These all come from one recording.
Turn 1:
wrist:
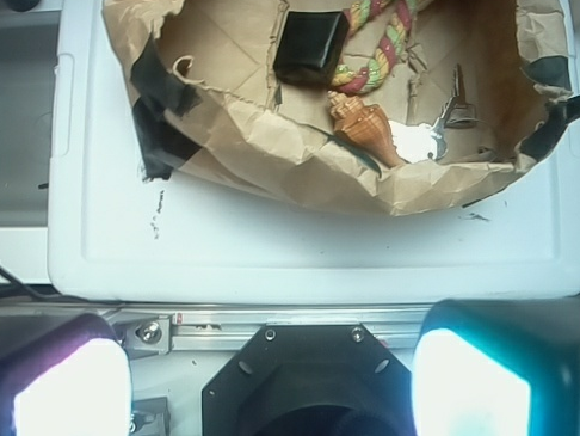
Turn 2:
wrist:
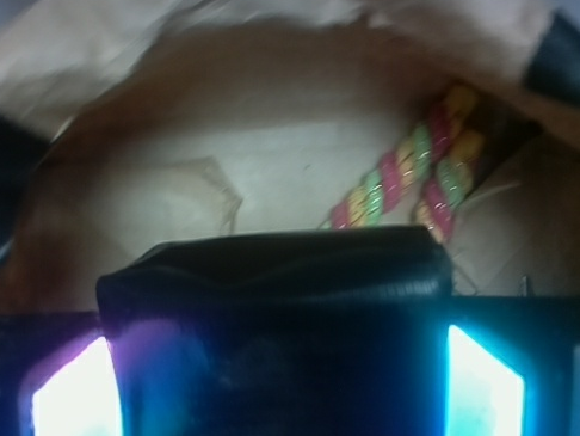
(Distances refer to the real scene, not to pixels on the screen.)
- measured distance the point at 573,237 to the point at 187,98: 7 inches.
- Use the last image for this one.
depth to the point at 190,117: 7 inches.
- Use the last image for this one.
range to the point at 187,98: 7 inches.
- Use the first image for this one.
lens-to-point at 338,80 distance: 11 inches.
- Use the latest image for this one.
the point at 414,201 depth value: 7 inches.
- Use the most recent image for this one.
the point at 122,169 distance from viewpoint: 7 inches.
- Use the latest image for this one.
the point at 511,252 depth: 8 inches.
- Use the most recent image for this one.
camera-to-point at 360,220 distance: 7 inches.
